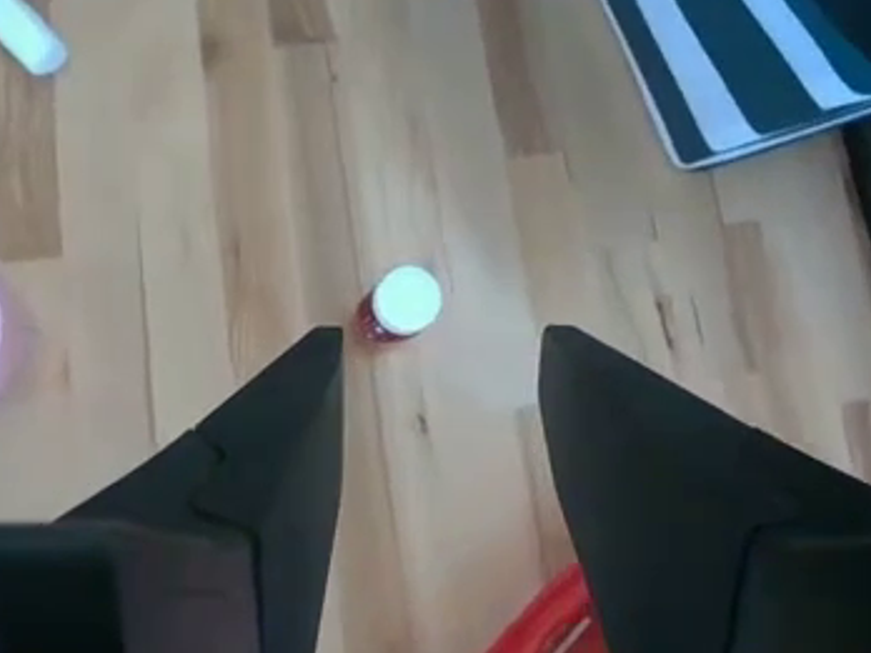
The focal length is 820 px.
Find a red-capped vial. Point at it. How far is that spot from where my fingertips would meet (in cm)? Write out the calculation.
Where the fingertips would meet: at (446, 358), depth ≈ 10.9 cm
Red-capped vial: at (404, 303), depth ≈ 36.3 cm
Ahead = object depth - fingertip depth = 36.3 - 10.9 = 25.4 cm
Right of the fingertips ≈ 0.6 cm
Down from the fingertips ≈ 1.9 cm
Straight-line distance = sqrt(ahead^2 + right^2 + down^2) = sqrt(25.4^2 + 0.6^2 + 1.9^2) = 25.5 cm
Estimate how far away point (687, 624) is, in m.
0.068
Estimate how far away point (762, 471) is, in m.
0.066
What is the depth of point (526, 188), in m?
0.485
